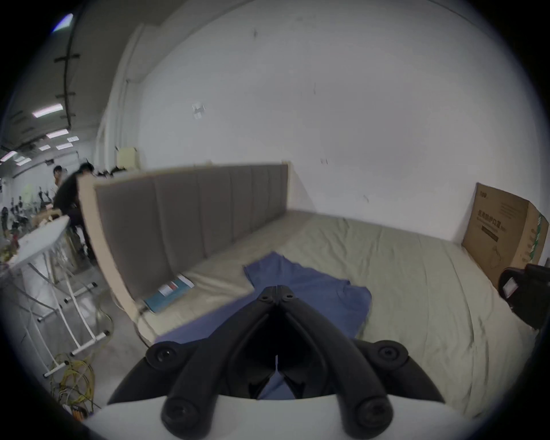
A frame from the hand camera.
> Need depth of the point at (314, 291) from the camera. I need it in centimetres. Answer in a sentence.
The z-distance from the camera to the point at (314, 291) is 44.8 centimetres.
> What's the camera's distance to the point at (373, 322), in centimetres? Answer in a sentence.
In camera coordinates, the point at (373, 322) has a depth of 32.0 centimetres.
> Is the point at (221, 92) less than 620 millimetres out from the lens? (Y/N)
N
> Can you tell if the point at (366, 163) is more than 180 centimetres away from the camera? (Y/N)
N
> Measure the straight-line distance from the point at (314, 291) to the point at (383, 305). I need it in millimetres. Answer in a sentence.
The estimated distance from the point at (383, 305) to the point at (314, 291) is 223 millimetres.
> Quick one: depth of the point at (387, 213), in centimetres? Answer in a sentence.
Looking through the camera, the point at (387, 213) is about 96.1 centimetres away.
